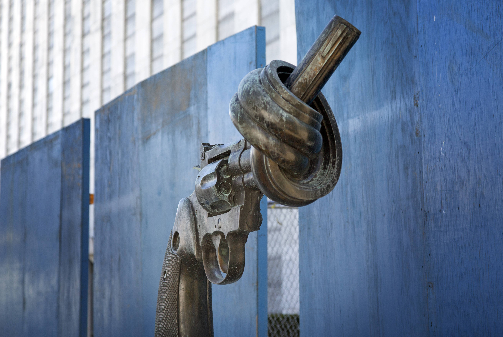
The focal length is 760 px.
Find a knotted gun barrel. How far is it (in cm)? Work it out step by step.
Pixel: (294, 121)
Edges: (279, 202), (332, 18)
Size in pixels = √((332 − 279)² + (202 − 18)²) = 191 px
Actual size ≈ 108.5 cm
Distance = focal length × actual size / size in pixels = 760 × 108.5 / 191 = 431.7 cm
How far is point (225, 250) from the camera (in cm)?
526.9
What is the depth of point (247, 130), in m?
4.27
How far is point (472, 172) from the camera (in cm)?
565.6
